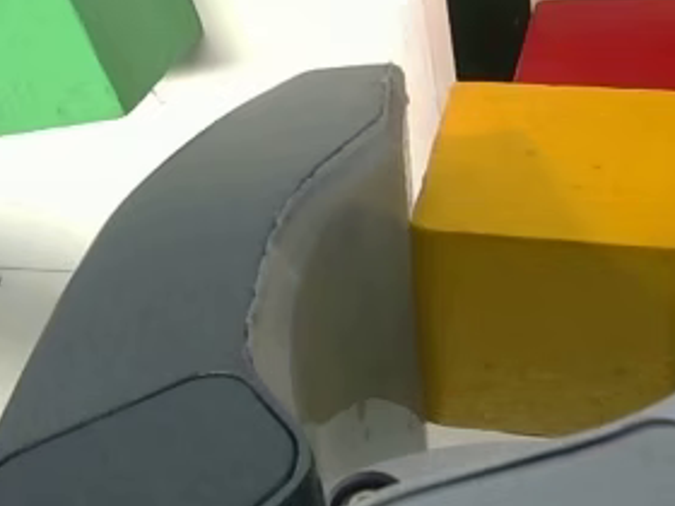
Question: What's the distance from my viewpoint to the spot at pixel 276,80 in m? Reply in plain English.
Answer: Roughly 0.223m.

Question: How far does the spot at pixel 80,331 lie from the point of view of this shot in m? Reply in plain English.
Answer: Roughly 0.083m from the viewpoint.

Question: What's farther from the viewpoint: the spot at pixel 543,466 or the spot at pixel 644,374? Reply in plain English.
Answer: Probably the spot at pixel 644,374.

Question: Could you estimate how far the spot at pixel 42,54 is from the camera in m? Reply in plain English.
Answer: Depth: 0.186m.

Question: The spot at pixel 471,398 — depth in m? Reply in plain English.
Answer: The spot at pixel 471,398 sits about 0.128m away.

